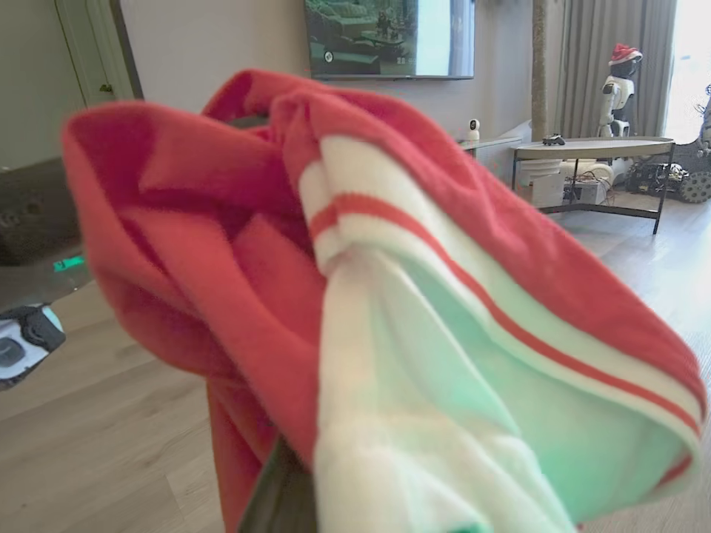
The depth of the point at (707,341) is 101.7 cm.
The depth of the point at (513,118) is 276.3 cm.
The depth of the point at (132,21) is 135.0 cm.
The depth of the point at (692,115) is 261.9 cm.
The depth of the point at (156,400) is 100.9 cm.
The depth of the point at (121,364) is 120.1 cm.
